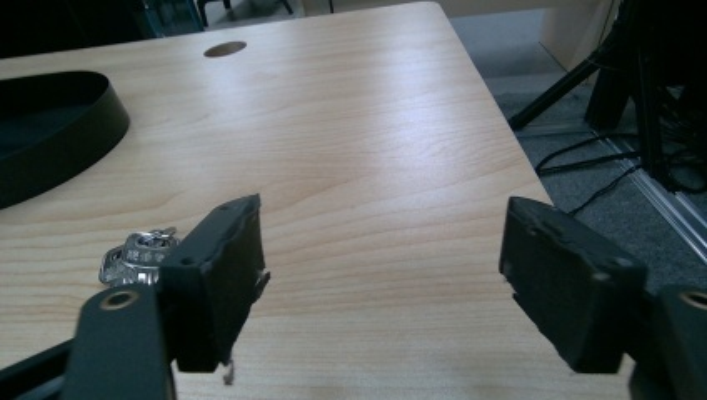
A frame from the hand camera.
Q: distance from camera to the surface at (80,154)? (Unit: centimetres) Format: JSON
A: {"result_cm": 24.6}
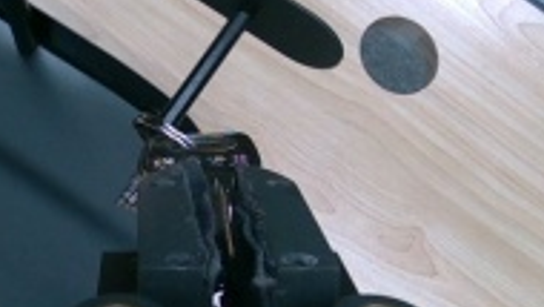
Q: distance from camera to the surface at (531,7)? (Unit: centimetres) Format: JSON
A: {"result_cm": 42.6}
